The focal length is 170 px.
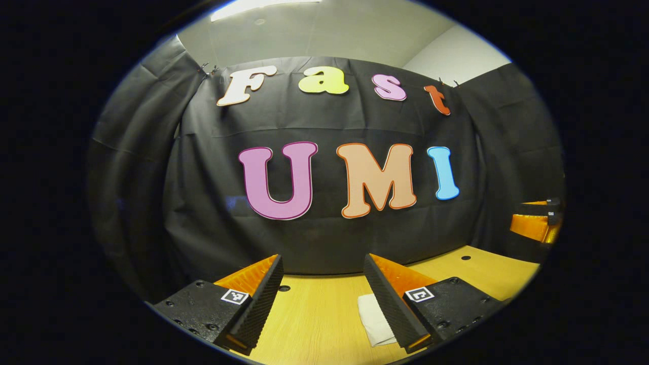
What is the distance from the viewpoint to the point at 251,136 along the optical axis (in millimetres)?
561

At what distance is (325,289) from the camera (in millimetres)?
518

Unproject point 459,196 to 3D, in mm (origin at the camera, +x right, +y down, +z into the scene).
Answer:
(700, 62, 622)

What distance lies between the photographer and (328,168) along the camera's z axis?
0.569 meters

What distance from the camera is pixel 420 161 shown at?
60.6 cm

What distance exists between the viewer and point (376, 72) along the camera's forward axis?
2.015 ft

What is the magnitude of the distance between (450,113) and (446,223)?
731mm

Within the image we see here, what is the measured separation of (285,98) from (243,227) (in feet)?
2.040

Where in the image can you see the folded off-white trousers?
(372, 319)

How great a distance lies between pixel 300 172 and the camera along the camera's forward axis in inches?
22.21

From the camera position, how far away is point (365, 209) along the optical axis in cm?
57.3

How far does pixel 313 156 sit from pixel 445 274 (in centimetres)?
78.7

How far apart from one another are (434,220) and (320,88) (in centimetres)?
82.6

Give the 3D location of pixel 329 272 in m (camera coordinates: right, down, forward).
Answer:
(0.026, 0.410, 0.592)

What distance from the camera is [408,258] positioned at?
1.900ft

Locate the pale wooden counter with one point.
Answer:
(315, 319)
